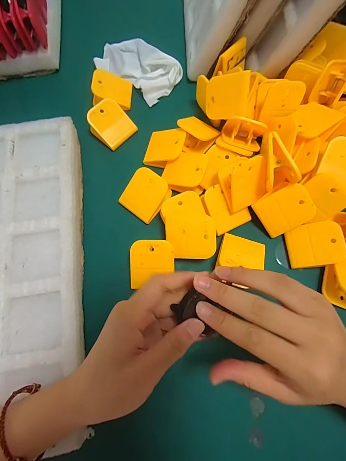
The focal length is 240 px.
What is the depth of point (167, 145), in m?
0.295
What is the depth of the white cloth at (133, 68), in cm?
35.8
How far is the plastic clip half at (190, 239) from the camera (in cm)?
25.7
